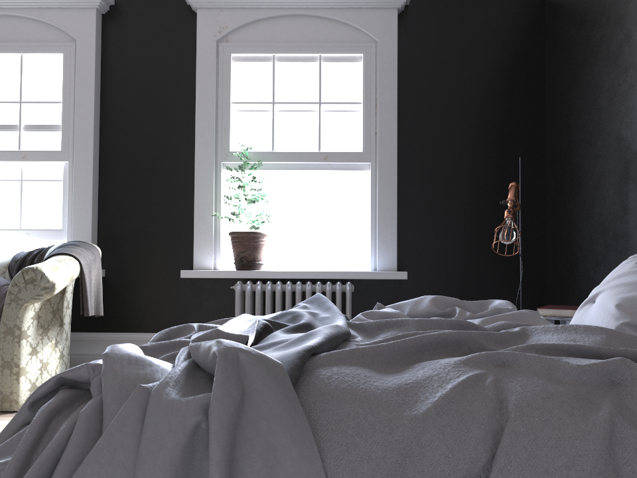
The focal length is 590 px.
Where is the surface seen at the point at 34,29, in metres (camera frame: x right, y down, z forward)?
(-2.64, -1.95, 5.53)

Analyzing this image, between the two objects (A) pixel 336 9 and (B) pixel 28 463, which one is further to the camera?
(A) pixel 336 9

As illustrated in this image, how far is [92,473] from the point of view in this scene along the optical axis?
1.18m

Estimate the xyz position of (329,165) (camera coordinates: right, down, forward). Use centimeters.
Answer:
(10, -68, 543)

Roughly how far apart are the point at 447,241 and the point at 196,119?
2559 millimetres

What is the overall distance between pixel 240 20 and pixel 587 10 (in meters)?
2.95

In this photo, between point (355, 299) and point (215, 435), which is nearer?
point (215, 435)

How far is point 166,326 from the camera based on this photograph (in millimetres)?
5457

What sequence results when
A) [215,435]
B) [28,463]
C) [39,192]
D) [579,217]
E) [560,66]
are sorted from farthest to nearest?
[39,192], [560,66], [579,217], [28,463], [215,435]

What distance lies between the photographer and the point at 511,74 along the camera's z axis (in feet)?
18.0

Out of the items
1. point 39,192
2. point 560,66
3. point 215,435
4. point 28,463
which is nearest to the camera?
point 215,435

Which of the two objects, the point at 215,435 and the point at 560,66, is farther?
the point at 560,66

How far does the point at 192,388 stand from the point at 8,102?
515cm

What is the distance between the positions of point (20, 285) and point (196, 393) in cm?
297

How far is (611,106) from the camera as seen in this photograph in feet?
13.6

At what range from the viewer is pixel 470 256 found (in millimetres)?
5410

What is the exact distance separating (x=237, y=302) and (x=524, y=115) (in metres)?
3.14

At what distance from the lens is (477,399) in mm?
1389

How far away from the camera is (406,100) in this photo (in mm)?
5498

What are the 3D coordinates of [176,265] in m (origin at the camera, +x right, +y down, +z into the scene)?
(-1.32, 0.25, 5.48)

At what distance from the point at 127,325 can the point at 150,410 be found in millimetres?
4470

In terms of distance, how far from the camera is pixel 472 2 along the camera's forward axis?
18.1ft

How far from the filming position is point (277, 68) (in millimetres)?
5461
